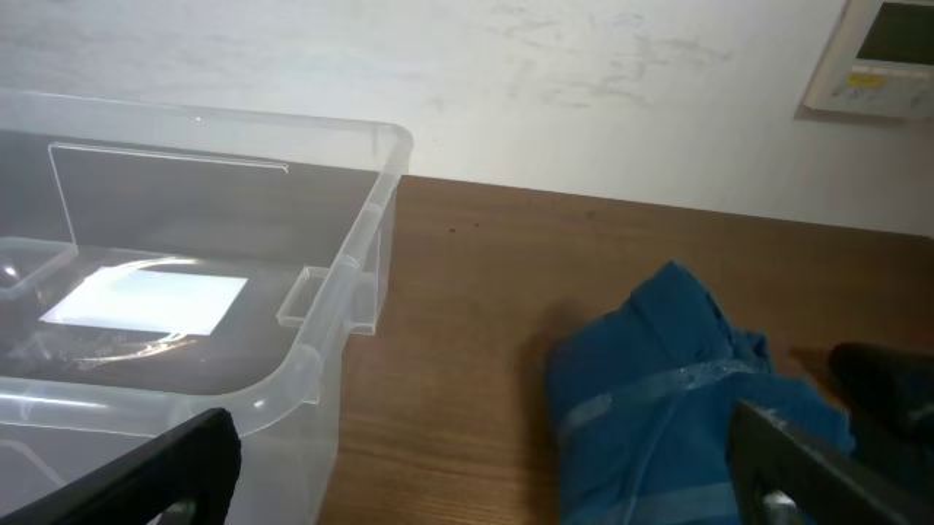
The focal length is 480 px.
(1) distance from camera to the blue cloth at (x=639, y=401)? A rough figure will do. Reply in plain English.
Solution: Along the camera's viewing axis, the blue cloth at (x=639, y=401) is 235 millimeters out.
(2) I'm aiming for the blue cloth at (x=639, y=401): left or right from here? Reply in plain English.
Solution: Relative to the gripper, the blue cloth at (x=639, y=401) is on the right.
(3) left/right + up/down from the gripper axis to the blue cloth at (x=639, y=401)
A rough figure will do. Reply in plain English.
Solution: To center the blue cloth at (x=639, y=401) on the tool axis, the gripper moves 88 millimeters right and 91 millimeters down.
